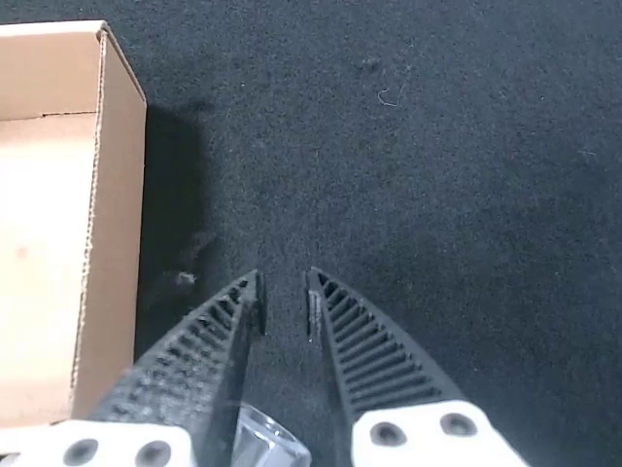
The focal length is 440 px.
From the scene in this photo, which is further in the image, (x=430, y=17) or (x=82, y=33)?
(x=430, y=17)

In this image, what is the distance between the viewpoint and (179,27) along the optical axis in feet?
0.78

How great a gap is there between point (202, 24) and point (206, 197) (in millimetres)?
101

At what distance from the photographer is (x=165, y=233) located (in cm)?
19.8

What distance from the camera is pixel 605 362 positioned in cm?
17.0

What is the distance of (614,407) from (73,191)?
0.790 feet

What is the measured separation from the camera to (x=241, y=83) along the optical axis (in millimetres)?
223

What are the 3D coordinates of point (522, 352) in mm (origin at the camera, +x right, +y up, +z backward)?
(85, -48, -173)

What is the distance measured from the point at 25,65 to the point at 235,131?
0.09m

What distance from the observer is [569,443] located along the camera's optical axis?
0.16 meters

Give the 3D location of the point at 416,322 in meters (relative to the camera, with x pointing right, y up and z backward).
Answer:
(0.045, -0.038, -0.179)

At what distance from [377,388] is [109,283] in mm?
108

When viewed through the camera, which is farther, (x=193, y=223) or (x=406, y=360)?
(x=193, y=223)

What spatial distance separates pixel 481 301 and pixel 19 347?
0.19m

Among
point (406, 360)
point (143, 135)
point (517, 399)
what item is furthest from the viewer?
point (143, 135)

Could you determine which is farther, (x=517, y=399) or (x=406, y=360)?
(x=517, y=399)

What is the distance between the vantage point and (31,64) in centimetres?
18.7

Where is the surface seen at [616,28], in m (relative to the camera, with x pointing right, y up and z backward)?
(0.158, 0.102, -0.223)

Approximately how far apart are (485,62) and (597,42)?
5.8cm

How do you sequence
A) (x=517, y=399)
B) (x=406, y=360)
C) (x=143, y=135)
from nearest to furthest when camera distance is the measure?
(x=406, y=360)
(x=517, y=399)
(x=143, y=135)

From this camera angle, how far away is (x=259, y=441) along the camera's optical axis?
0.16 m

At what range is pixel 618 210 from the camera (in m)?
0.19

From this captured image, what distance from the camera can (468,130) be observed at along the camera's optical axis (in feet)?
0.68
